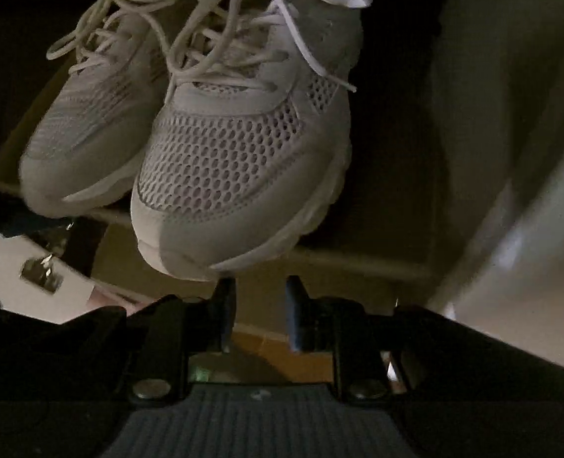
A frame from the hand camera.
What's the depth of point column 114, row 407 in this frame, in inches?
2.1 in

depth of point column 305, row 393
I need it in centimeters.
6.2 cm

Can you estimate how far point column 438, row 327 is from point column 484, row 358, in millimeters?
17 mm

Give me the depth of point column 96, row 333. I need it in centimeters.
7.6 cm

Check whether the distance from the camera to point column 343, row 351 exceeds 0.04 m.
yes

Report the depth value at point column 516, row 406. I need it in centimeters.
5.0 cm

